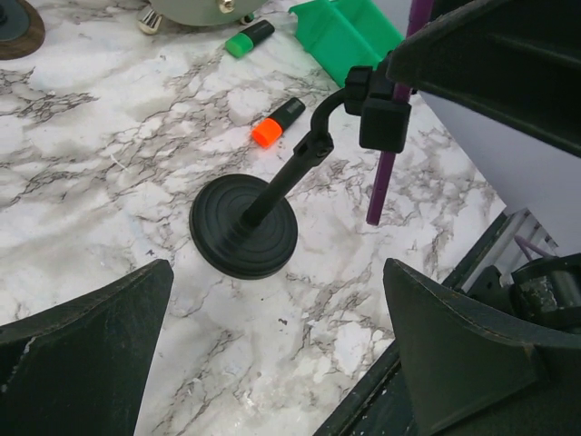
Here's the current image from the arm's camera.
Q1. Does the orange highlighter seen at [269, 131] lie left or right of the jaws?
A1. left

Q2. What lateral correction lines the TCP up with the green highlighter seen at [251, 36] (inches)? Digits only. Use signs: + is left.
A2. +2.0

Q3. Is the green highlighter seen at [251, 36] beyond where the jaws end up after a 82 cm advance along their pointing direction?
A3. no

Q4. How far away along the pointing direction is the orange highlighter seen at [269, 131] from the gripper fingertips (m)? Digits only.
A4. 0.271

